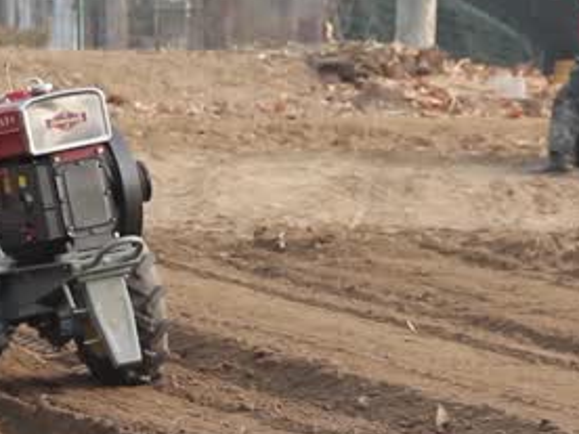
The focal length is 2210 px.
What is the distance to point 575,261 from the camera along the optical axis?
1213 centimetres

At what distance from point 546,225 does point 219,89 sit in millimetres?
8087

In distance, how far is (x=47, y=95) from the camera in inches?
327

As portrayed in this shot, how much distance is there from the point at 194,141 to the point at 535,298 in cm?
627

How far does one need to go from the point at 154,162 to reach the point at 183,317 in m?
5.31

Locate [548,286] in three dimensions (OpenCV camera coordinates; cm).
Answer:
(133, 35, 1133)

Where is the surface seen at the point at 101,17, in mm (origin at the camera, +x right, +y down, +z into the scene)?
(-2309, -2452, 27299)

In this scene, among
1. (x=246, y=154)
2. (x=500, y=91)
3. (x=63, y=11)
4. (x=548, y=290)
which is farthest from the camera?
(x=63, y=11)

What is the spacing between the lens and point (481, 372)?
9.05 meters

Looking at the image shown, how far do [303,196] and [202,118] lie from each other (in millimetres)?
4699

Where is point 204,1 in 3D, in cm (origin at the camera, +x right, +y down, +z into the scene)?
(-106, -271, 2779)

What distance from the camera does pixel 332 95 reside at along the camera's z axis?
69.8 feet

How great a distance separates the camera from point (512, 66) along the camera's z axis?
96.6 ft

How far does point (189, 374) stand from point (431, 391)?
110 centimetres

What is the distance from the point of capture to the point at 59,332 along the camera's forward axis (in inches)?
334

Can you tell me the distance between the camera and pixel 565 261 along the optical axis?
12.1 m

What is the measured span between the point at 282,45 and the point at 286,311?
48.0ft

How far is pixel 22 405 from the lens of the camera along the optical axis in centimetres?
839

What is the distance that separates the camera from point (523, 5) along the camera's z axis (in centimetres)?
3673

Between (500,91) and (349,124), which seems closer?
(349,124)

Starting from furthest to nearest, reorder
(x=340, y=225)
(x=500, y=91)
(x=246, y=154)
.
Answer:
(x=500, y=91) → (x=246, y=154) → (x=340, y=225)

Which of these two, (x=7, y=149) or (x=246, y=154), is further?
(x=246, y=154)

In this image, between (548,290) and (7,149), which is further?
(548,290)
